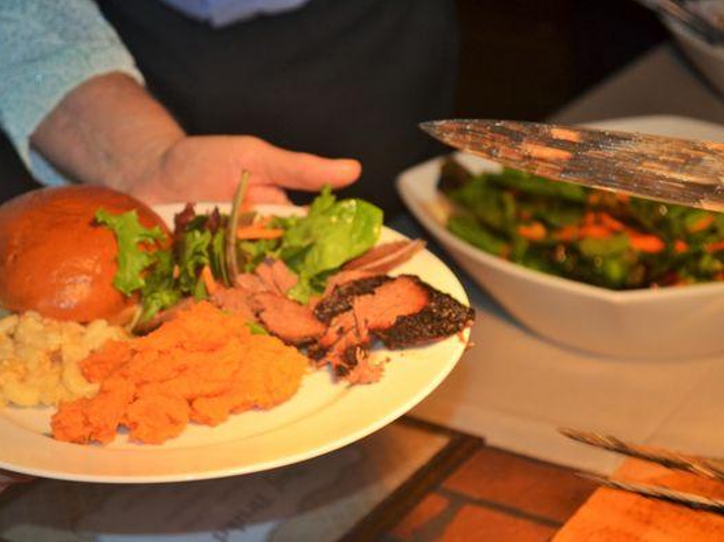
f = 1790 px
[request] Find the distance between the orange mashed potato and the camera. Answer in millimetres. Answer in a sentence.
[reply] The orange mashed potato appears at a camera distance of 803 mm.
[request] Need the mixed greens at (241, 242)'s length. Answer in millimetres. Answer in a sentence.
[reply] At full length, the mixed greens at (241, 242) measure close to 135 mm.
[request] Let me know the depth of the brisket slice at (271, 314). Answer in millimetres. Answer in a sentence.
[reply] From the viewpoint of this photo, the brisket slice at (271, 314) is 850 mm away.
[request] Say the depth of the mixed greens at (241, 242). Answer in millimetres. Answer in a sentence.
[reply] The depth at the mixed greens at (241, 242) is 923 mm.
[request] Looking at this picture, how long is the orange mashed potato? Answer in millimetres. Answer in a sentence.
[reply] In real life, the orange mashed potato is about 111 mm long.
